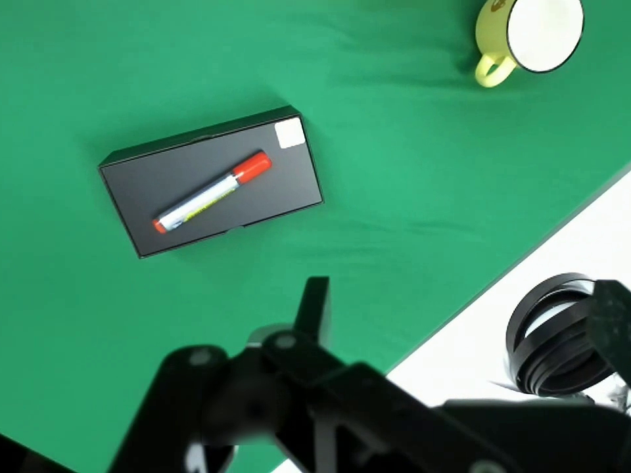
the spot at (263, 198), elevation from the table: 0.078 m
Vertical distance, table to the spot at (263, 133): 0.075 m
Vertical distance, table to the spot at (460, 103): 0.000 m
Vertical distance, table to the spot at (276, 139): 0.075 m
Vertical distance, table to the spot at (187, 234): 0.079 m
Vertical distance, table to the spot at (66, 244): 0.000 m
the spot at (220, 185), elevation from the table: 0.093 m
